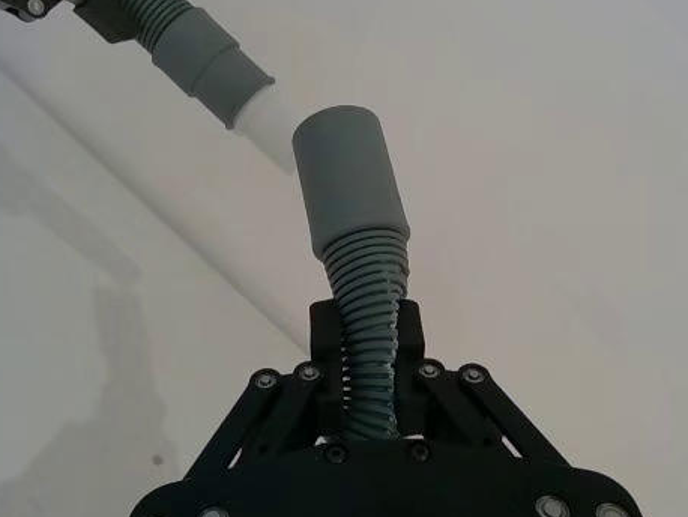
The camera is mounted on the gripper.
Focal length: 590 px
Determine whether the surface at column 568, row 33 is positioned at a distance of less than 60 cm from the camera.
(1) Yes (2) No
1
Where along the depth axis is the surface at column 328, row 50, counting from the camera?
(1) 27.3 cm (2) 40.0 cm
2
How far does the surface at column 143, row 230 lie from the point of view of this shot?
(1) 72.2 cm (2) 18.3 cm (3) 36.3 cm
3
Which sits further from the lens, the surface at column 150, row 402 or the surface at column 646, row 256?
(1) the surface at column 646, row 256 (2) the surface at column 150, row 402
1
